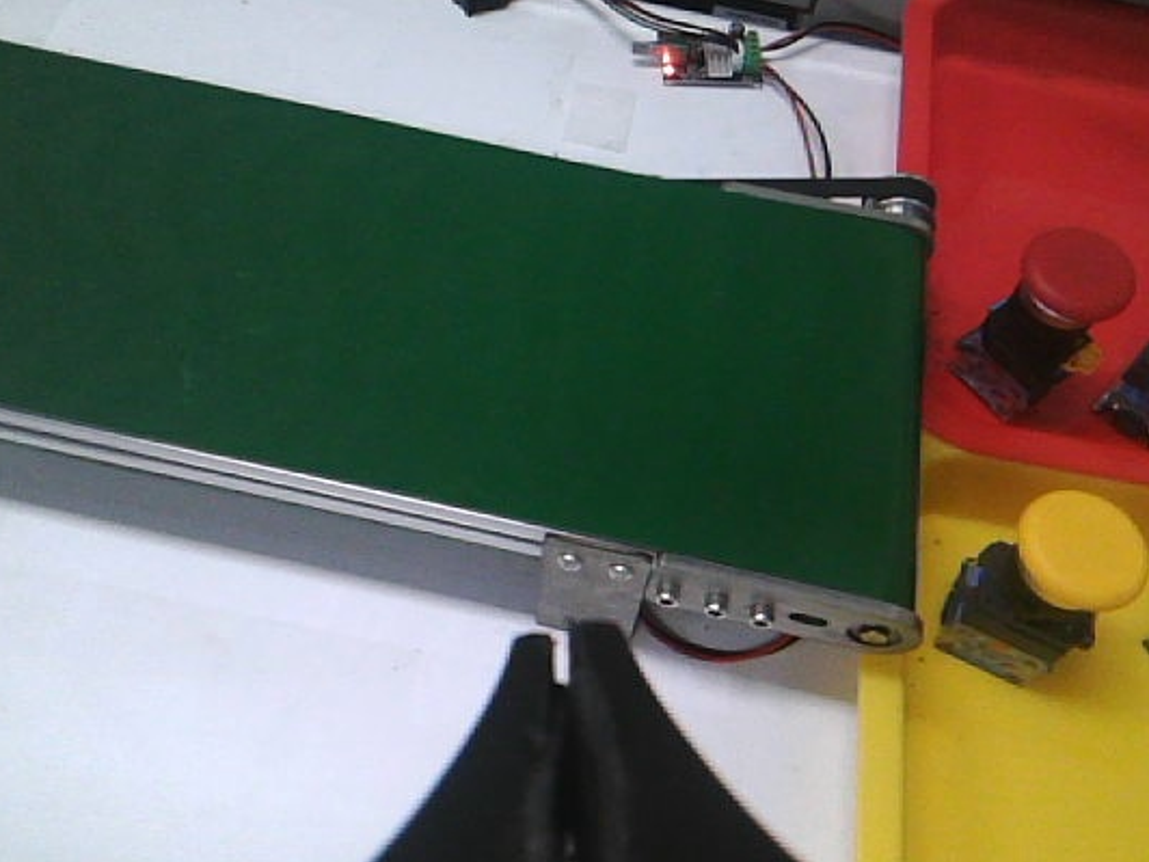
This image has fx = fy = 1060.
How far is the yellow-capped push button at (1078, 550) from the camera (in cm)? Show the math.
True span ~ 3.7 cm
Endpoints: (1020, 550), (1145, 550)
Span in the image = 1145 - 1020 = 125 px
Depth = focal length * true span / span in the image = 1060 * 3.7 / 125 = 31.4 cm
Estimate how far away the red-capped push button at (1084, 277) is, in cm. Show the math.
True span ~ 3.7 cm
Endpoints: (1022, 277), (1134, 277)
Span in the image = 1134 - 1022 = 112 px
Depth = focal length * true span / span in the image = 1060 * 3.7 / 112 = 35.0 cm
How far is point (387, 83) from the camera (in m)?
0.51
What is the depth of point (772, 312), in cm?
36.3
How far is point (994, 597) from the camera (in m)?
0.35
